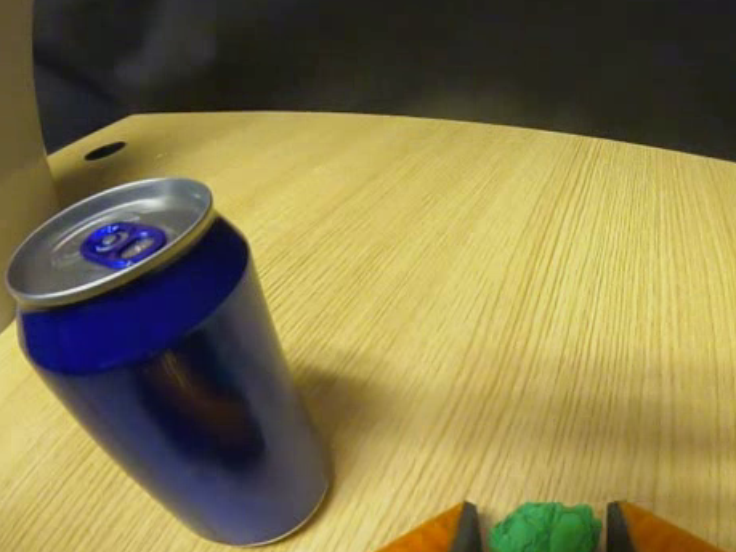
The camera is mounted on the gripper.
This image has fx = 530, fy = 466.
**Question:** Which is further into the scene, point (254, 339) or point (396, 451)?
**Answer:** Point (396, 451) lies farther out.

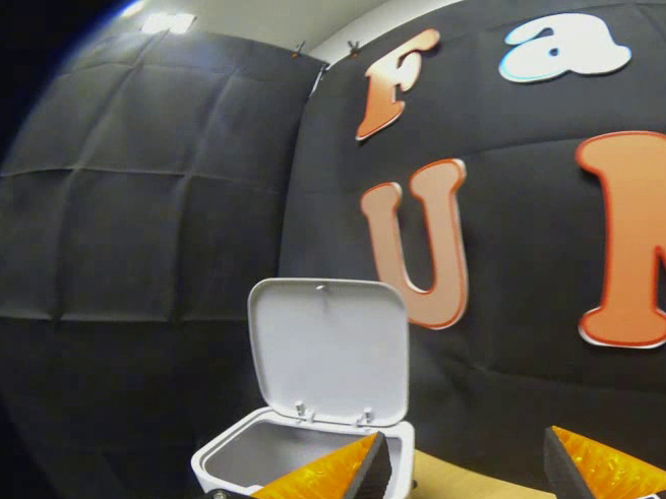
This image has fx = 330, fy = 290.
**Question:** Which is further into the scene, the bin seen at (229, 457) or point (426, 58)?
**Answer:** Point (426, 58) lies farther out.

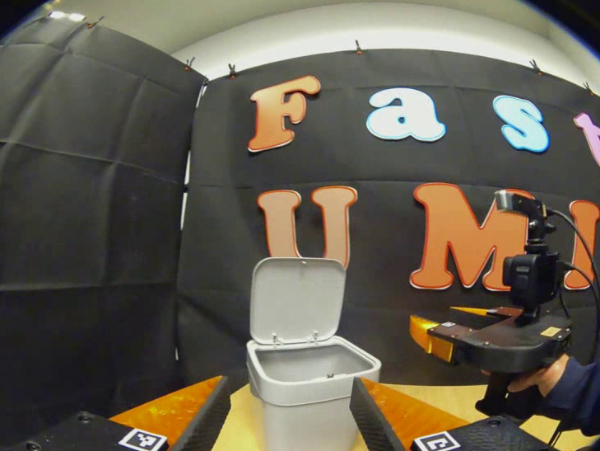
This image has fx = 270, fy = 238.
**Question:** Which is further into the scene, the grey garbage bin seen at (309, 426) or point (172, 250)?
**Answer:** Point (172, 250) lies farther out.

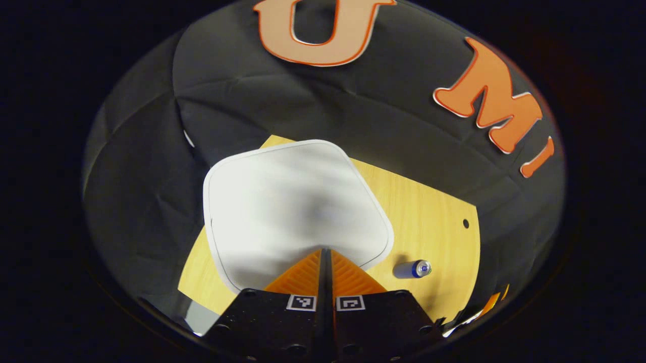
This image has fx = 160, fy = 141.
**Question:** Which is further into the scene, the can seen at (413, 269) or point (239, 145)?
**Answer:** Point (239, 145) lies farther out.

